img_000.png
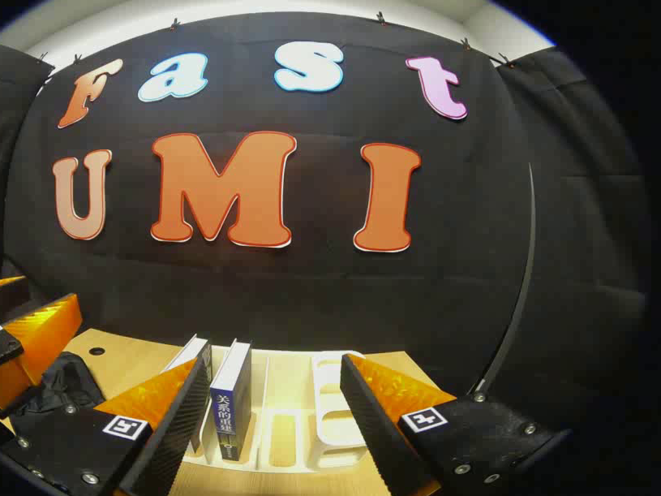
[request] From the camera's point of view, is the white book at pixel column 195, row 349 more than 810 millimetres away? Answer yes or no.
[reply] No.
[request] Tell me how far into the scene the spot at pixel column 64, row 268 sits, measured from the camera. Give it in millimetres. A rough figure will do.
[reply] 488 millimetres.
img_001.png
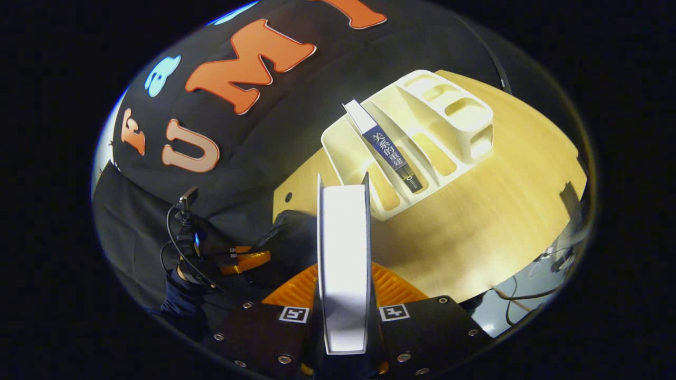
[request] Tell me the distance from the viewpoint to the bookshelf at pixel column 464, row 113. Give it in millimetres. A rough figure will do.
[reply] 255 millimetres.
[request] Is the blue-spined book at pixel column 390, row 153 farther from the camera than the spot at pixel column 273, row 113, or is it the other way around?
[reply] The spot at pixel column 273, row 113.
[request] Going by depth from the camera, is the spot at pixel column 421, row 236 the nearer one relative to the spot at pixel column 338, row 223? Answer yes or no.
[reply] No.
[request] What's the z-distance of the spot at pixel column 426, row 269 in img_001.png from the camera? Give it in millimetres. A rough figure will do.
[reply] 326 millimetres.
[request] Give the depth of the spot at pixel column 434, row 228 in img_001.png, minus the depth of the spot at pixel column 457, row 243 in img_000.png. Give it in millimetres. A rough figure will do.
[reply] -353 millimetres.
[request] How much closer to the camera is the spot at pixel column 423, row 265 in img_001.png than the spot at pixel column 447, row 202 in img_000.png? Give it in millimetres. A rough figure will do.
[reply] 339 millimetres.
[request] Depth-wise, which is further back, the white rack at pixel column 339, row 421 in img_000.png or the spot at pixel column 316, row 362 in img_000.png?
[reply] The spot at pixel column 316, row 362 in img_000.png.
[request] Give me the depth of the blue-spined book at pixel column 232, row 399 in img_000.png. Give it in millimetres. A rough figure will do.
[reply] 258 millimetres.
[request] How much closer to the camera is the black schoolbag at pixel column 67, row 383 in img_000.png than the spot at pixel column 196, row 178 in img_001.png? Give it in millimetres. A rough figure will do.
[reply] 345 millimetres.
